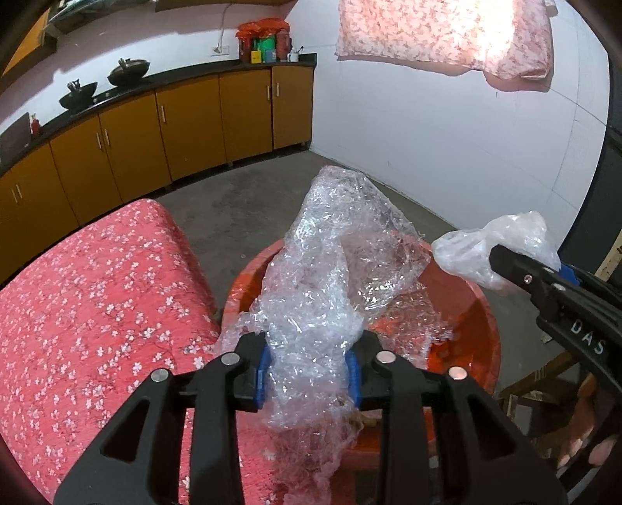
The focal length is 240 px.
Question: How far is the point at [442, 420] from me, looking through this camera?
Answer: The point at [442, 420] sits about 5.3 cm away.

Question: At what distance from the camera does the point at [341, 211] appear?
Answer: Its depth is about 11.2 cm.

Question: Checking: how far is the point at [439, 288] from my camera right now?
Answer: Looks like 28.4 cm.

